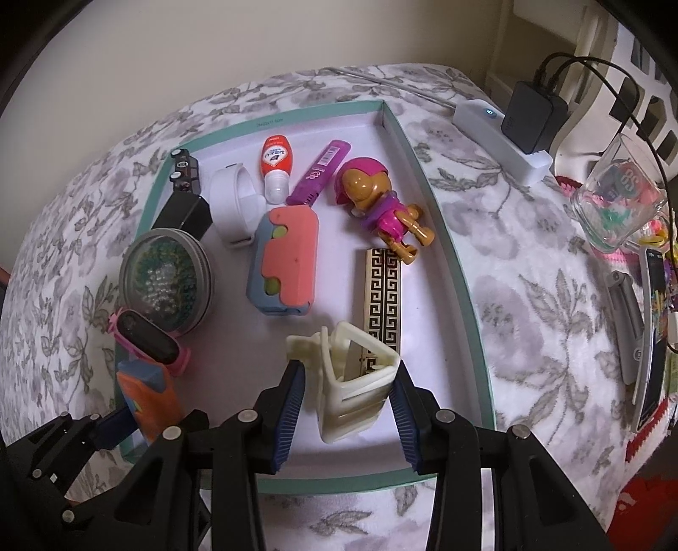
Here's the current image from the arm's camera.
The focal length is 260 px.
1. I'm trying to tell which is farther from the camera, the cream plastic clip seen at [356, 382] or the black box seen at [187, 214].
black box
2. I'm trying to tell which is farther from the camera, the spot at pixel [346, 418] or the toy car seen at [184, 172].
toy car seen at [184, 172]
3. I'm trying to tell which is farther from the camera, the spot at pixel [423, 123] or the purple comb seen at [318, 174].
spot at pixel [423, 123]
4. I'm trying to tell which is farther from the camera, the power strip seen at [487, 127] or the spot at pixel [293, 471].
power strip seen at [487, 127]
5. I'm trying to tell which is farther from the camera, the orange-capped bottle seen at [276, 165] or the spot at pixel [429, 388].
orange-capped bottle seen at [276, 165]
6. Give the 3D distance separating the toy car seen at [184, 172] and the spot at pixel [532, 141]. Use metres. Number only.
0.313
